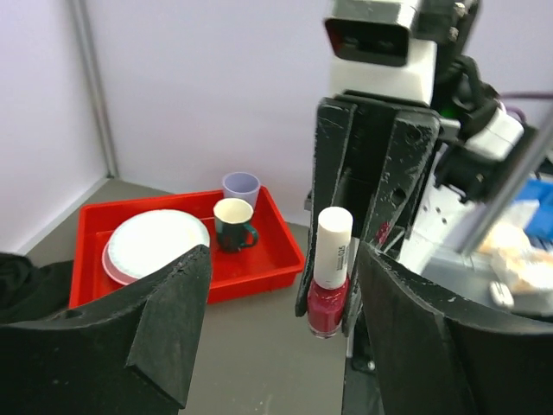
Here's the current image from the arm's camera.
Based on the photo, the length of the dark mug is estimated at 121 millimetres.
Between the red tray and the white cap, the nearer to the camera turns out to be the white cap.
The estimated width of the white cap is 14 millimetres.
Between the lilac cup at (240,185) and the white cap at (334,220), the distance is 705 millimetres.
